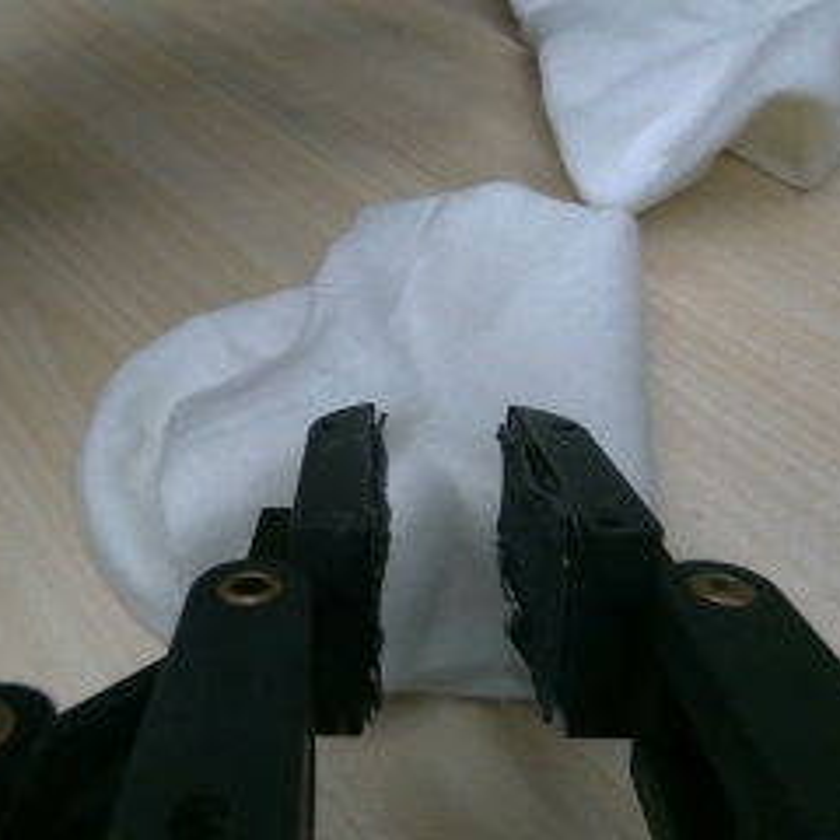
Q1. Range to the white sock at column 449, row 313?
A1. About 0.125 metres

